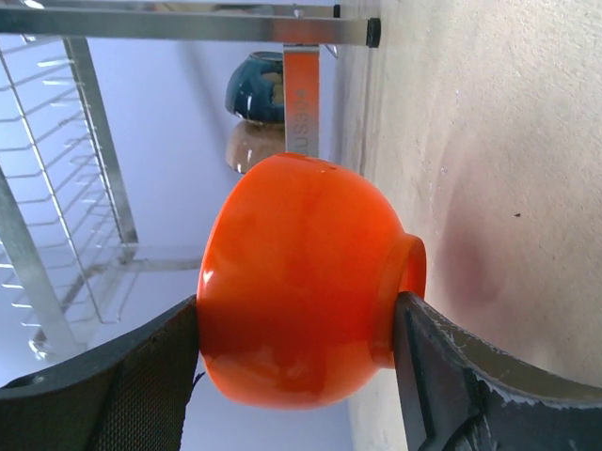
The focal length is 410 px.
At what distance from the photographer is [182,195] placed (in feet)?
2.720

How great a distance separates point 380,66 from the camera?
0.331 metres

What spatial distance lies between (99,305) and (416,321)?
0.541m

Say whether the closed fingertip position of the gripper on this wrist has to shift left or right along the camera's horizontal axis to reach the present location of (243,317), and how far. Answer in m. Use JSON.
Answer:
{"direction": "left", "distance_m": 0.019}

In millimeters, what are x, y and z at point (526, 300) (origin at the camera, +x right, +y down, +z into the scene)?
(77, 25, 132)

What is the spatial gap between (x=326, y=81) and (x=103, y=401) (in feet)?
2.178

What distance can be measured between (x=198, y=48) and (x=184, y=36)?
1.135ft

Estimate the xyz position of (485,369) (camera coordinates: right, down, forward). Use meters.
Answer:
(0.035, 0.028, 0.074)

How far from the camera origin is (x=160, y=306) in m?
0.790

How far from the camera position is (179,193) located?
824 mm

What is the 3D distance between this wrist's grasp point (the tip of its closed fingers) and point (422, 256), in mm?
50

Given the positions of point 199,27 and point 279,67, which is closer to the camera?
point 199,27

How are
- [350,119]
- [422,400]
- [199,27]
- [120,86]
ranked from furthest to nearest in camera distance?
[120,86]
[350,119]
[199,27]
[422,400]

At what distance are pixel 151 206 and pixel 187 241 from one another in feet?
0.370

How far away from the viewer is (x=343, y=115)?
538mm

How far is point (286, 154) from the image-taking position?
165 millimetres

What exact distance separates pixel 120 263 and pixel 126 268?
20mm

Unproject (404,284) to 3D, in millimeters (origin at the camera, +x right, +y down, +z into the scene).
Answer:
(38, 21, 145)

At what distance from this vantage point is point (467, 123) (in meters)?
0.174

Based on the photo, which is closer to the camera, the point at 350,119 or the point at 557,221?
the point at 557,221

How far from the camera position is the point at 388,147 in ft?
1.034

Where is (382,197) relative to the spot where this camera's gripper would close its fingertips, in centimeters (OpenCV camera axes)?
(3.1, -3.7, 1.0)

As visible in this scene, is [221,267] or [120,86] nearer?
[221,267]

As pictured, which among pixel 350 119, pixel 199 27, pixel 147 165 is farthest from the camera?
pixel 147 165

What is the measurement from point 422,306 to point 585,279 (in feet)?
0.146

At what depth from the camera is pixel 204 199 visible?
33.00 inches

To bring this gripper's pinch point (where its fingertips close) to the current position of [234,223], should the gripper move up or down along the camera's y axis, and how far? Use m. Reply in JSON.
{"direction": "up", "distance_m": 0.027}
